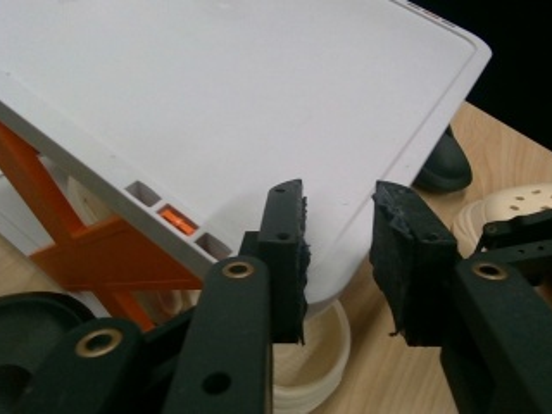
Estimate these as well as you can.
depth at the spot at pixel 62,40 - 16 cm.
farther from lens, the spot at pixel 175,269 or the spot at pixel 328,304 - The spot at pixel 175,269.
camera depth of the spot at pixel 114,232 - 15 cm.
